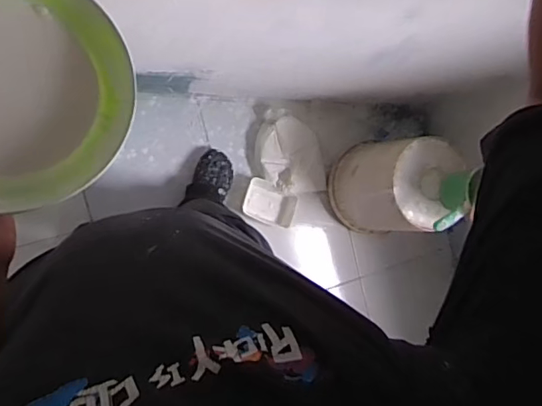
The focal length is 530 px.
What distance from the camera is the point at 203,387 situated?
0.286 metres

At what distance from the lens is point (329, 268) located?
2784mm

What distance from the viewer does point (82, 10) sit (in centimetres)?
48.5

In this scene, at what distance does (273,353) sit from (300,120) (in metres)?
1.555

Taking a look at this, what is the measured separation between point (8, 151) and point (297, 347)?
0.393m

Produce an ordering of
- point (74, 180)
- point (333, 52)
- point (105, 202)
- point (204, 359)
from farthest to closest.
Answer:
point (105, 202), point (333, 52), point (74, 180), point (204, 359)

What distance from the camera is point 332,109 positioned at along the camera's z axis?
1.821 m

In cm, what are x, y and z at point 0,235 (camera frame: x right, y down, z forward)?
(-24.2, 2.9, 47.5)

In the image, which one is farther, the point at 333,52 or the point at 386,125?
the point at 386,125

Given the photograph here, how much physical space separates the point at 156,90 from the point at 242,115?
0.935 ft

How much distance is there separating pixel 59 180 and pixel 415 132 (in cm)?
176.9

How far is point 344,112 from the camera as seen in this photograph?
1.817 meters

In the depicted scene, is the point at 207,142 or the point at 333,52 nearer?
the point at 333,52

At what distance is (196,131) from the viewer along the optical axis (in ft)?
5.536

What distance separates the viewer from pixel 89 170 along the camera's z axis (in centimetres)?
47.3

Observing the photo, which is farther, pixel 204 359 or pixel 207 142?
pixel 207 142

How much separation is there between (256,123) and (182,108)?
0.816 feet

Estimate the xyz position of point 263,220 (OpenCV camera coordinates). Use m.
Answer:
(-0.026, 0.059, 1.786)

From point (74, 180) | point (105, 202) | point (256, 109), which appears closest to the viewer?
point (74, 180)

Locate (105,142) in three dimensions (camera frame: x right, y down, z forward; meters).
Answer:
(-0.150, -0.055, 0.481)

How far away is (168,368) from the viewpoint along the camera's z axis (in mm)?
305

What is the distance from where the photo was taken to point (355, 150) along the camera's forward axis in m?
1.745

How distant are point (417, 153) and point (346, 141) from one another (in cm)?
34.8
